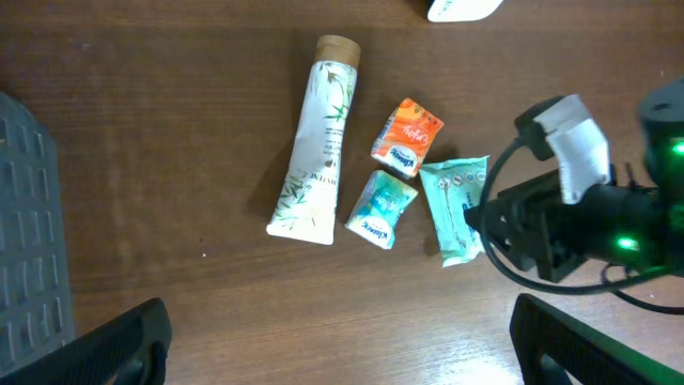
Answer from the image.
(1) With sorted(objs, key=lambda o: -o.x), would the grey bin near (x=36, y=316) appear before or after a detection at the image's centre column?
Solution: After.
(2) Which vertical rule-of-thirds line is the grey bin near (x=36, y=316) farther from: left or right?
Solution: Right.
